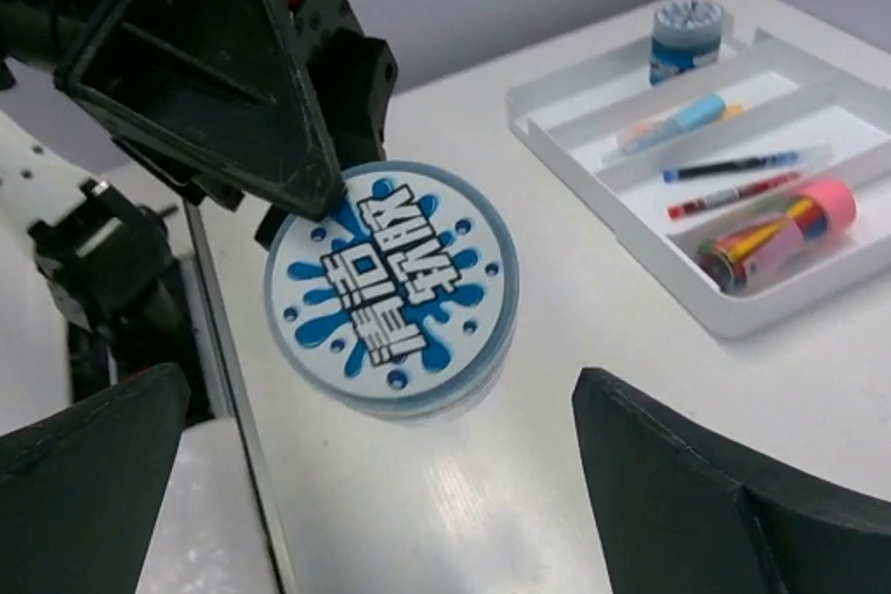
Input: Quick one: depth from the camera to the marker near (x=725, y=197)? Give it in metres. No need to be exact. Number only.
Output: 0.57
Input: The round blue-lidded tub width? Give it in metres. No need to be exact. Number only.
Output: 0.06
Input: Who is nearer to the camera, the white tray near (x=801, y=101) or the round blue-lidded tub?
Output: round blue-lidded tub
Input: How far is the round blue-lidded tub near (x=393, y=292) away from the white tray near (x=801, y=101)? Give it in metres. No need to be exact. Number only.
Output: 0.61
